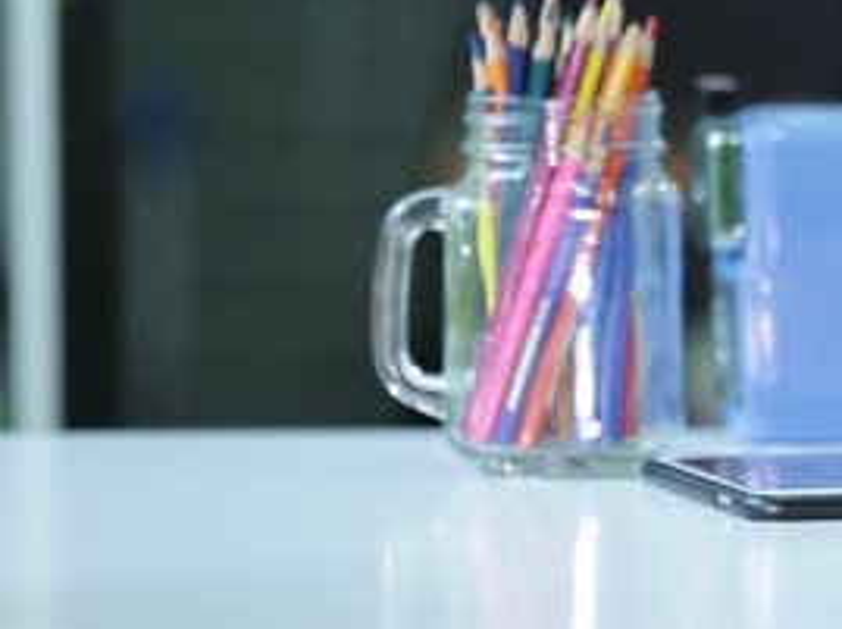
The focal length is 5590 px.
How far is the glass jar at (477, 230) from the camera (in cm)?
201.0
